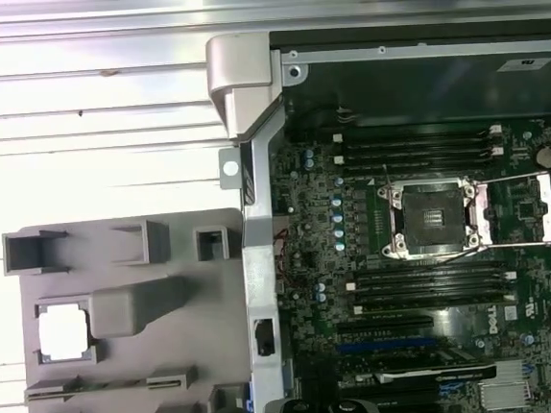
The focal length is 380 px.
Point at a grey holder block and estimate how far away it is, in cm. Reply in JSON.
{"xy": [123, 311], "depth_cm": 22.6}
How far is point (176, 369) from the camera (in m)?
0.36
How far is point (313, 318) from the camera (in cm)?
35.5
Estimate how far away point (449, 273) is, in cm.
35.8
